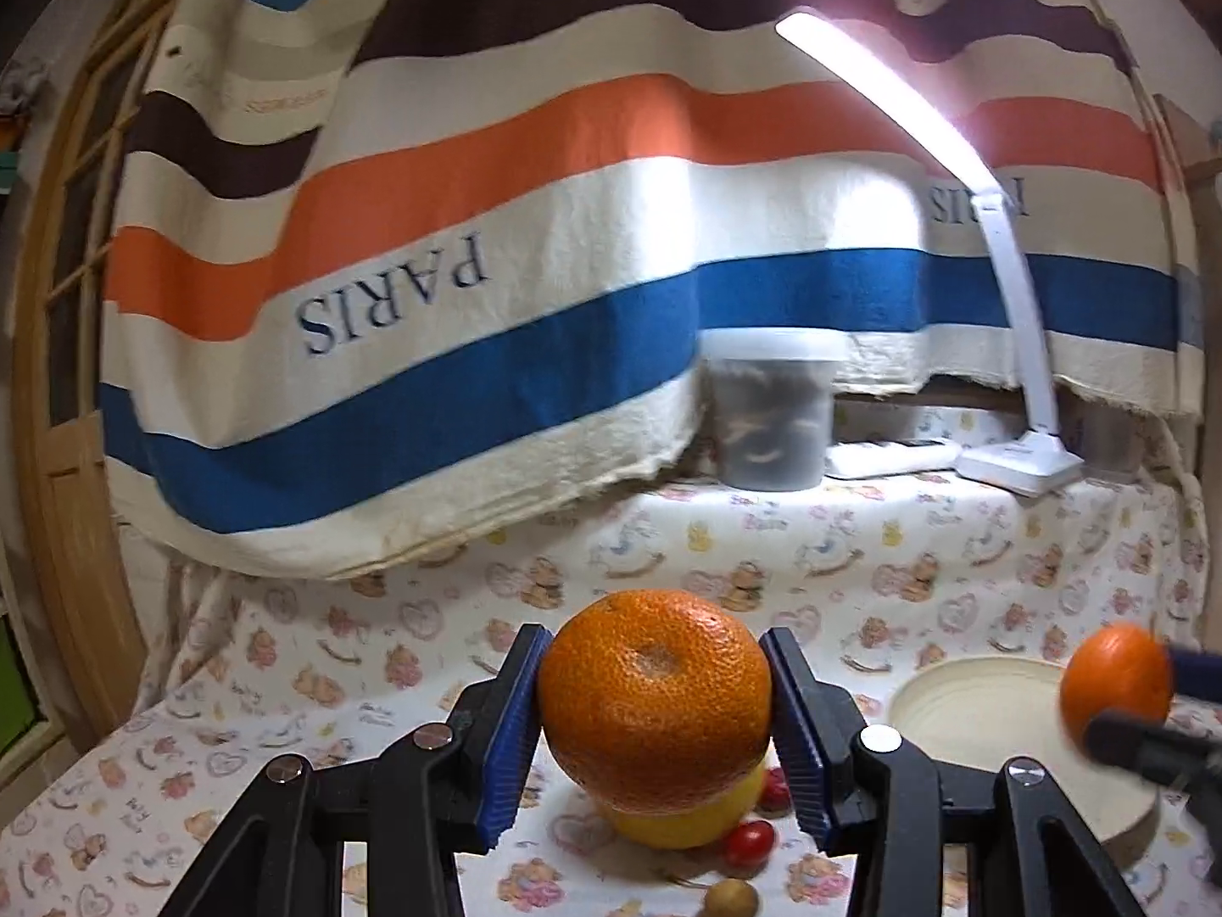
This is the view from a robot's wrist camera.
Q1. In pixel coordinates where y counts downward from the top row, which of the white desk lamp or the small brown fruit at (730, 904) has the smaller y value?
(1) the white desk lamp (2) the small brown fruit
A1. 1

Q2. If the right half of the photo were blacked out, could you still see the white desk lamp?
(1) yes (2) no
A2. 2

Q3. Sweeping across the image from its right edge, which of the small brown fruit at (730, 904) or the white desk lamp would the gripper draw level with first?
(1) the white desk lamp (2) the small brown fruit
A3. 1

